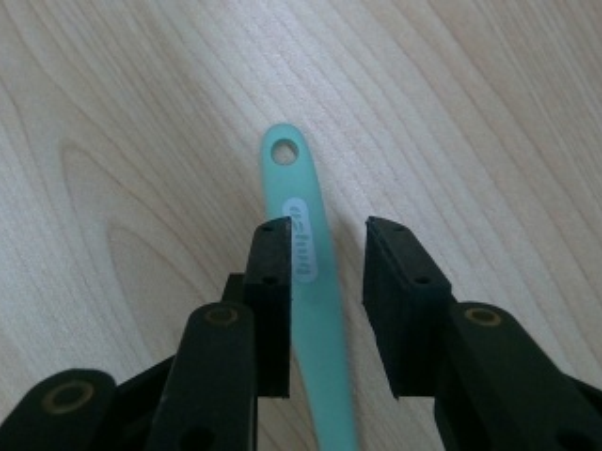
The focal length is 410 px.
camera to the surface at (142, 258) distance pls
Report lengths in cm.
12.6
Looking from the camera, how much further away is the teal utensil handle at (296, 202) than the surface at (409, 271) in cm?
4.7
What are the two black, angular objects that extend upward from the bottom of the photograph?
They are the fingers of a gripper.
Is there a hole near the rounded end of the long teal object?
Yes, there is a round hole near its rounded end.
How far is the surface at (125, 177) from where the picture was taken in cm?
12.5
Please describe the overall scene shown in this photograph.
A long teal object, which appears to be the handle of a utensil, lies on a pale surface with a wood-grain pattern. It has a hole at its rounded end and a light oval label. Two black gripper fingers extend into view from the bottom, with the teal object near the left one.
